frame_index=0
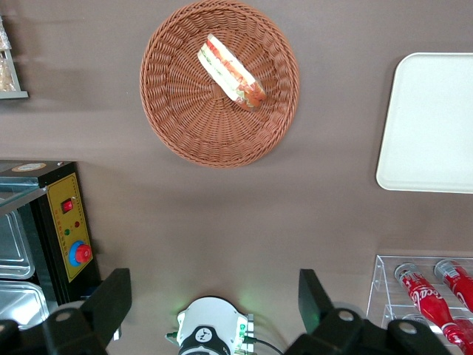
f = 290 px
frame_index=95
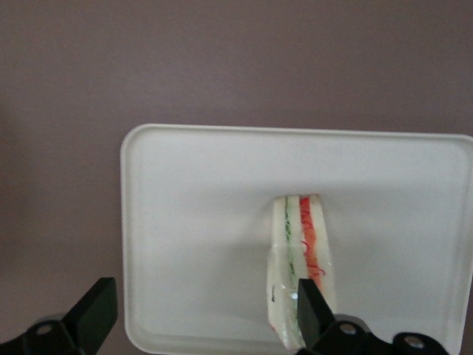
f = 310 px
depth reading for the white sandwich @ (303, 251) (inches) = 10.6
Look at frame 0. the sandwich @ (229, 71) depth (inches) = 18.2
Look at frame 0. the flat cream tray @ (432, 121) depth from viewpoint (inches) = 21.8
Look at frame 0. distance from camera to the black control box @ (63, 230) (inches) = 24.1
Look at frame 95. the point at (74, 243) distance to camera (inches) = 13.9
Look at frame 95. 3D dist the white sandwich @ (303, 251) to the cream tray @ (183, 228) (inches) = 5.5
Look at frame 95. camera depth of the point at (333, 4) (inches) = 12.1
